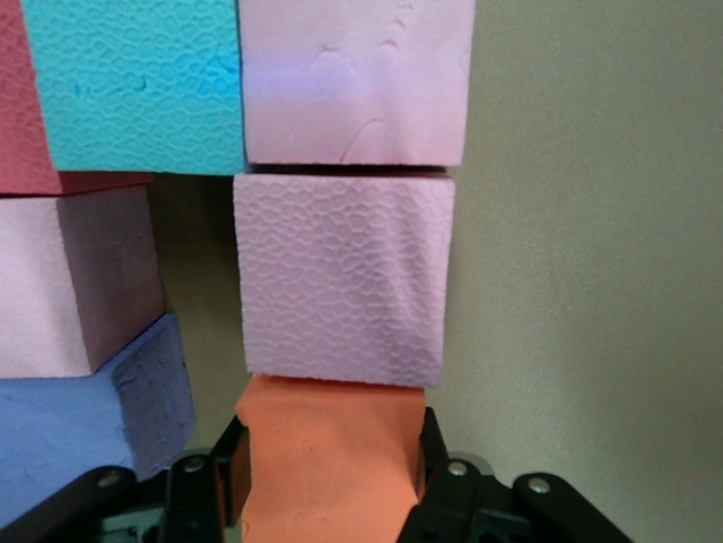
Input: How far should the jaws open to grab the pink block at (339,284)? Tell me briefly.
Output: The pink block at (339,284) has a width of 5.8 cm.
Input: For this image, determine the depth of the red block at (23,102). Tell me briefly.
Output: In this image, the depth of the red block at (23,102) is roughly 12.3 cm.
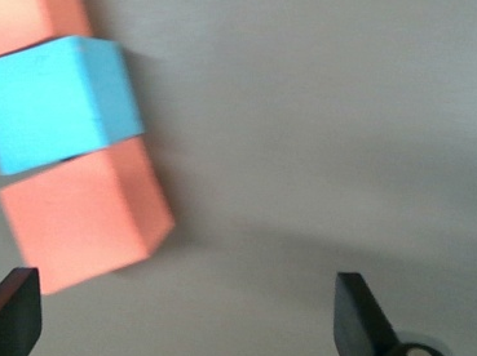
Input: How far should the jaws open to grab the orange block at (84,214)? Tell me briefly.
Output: The orange block at (84,214) has a width of 6.0 cm.
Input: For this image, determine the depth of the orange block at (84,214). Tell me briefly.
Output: In this image, the depth of the orange block at (84,214) is roughly 25.4 cm.
